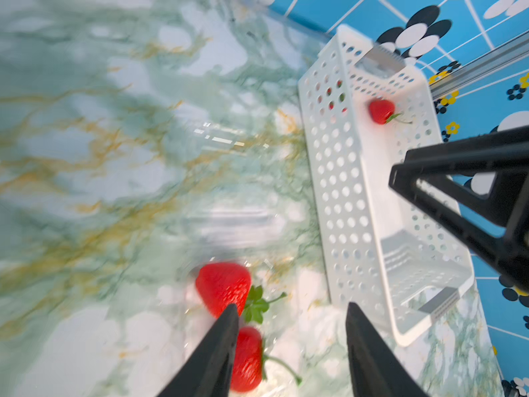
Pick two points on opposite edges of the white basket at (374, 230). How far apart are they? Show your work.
Real span ~ 29.0 cm
Edges: (358, 32), (412, 341)
Span in pixels = sqrt((412 - 358)**2 + (341 - 32)**2) = 314 px
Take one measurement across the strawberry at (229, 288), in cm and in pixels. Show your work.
Real span ~ 4.1 cm
Edges: (198, 292), (250, 286)
Span in pixels = sqrt((250 - 198)**2 + (292 - 286)**2) = 52 px
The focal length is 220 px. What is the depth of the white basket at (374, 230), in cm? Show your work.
Depth = focal length * real span / span in pixels = 220 * 29.0 / 314 = 20.3 cm
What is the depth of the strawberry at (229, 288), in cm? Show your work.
Depth = focal length * real span / span in pixels = 220 * 4.1 / 52 = 17.3 cm
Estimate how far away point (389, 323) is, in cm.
18.8
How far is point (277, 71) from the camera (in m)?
0.278
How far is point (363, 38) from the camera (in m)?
0.249
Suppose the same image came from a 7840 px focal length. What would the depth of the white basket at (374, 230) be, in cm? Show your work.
Depth = focal length * real span / span in pixels = 7840 * 29.0 / 314 = 724.1 cm
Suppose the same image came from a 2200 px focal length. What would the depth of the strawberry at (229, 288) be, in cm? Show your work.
Depth = focal length * real span / span in pixels = 2200 * 4.1 / 52 = 173.5 cm
